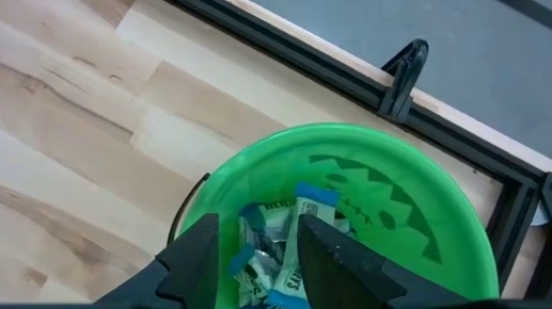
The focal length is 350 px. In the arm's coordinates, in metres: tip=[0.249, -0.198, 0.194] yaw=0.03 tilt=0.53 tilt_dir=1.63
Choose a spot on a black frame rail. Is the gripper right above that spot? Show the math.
Black frame rail: pixel (529, 182)
Where the gripper would land: (251, 235)
Gap right in the picture ~ 0.246 m
Gap up in the picture ~ 0.046 m
Picture right, in the arm's axes = (cos(yaw), sin(yaw)) = (cos(0.03), sin(0.03)) = (1.000, 0.030)
Picture up, in the arm's axes = (-sin(yaw), cos(yaw)) = (-0.030, 1.000)
Move = gap right * picture right + gap up * picture up = 0.246 * (1.000, 0.030) + 0.046 * (-0.030, 1.000) = (0.245, 0.053) m
Goal = tip + move = (0.249, -0.198) + (0.245, 0.053) = (0.494, -0.145) m
Distance to move = sqrt(0.245**2 + 0.053**2) = 0.251 m
Lined up (within 0.02 m)? 0.251 >= 0.02, so no
